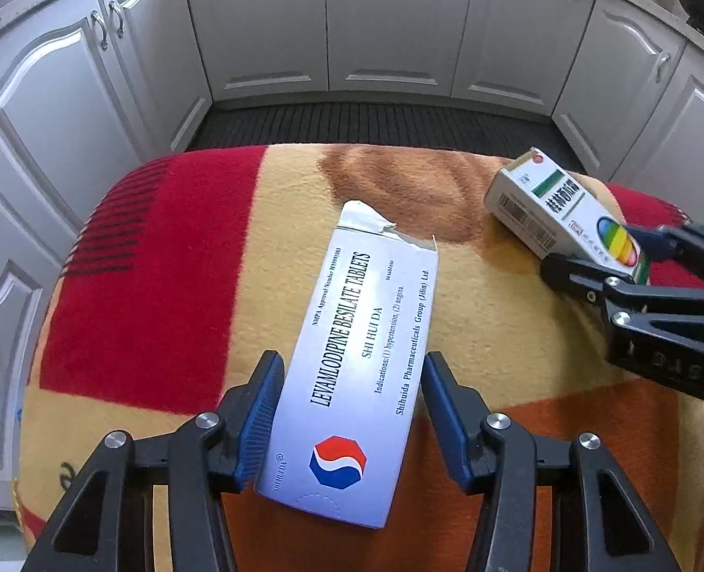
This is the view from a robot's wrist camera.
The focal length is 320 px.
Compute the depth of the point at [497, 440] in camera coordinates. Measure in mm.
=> About 69 millimeters from the camera.
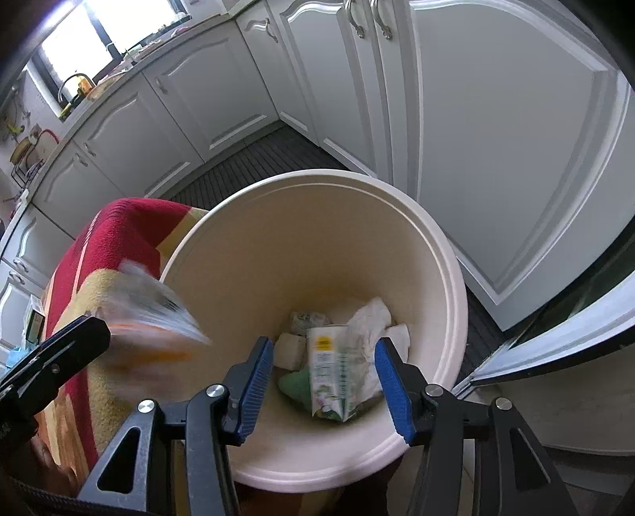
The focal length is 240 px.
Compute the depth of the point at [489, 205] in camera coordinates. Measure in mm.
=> About 306 millimeters from the camera.
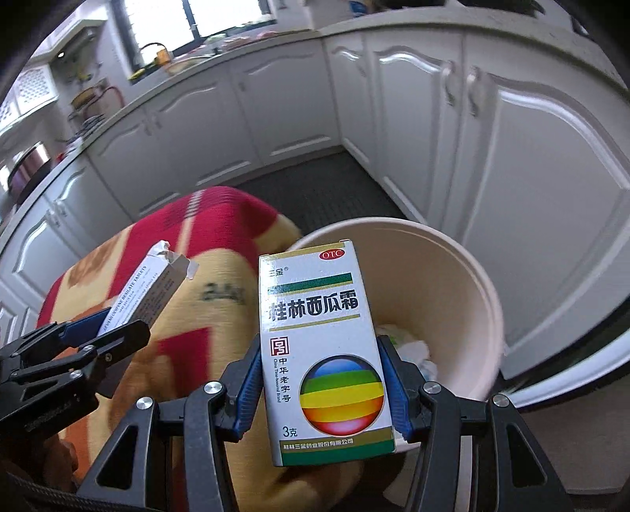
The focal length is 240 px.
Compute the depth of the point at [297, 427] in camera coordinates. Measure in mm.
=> About 82 millimeters from the camera.
